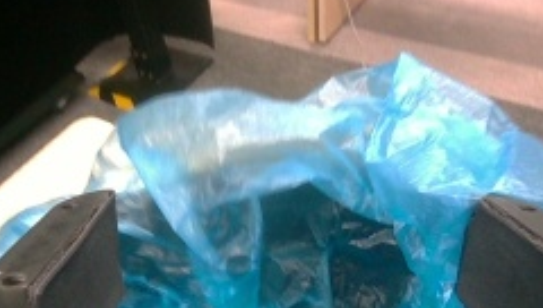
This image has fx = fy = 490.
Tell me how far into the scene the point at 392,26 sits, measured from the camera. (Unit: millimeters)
Approximately 1824 millimeters.
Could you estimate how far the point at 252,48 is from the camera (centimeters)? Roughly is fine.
Approximately 180 centimeters.
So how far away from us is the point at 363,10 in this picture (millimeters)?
Approximately 1921 millimeters.
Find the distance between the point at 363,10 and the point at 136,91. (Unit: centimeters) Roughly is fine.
Approximately 91 centimeters.
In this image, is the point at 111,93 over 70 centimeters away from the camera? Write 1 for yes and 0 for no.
1
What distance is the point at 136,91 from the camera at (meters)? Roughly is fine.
Approximately 1.62 meters.
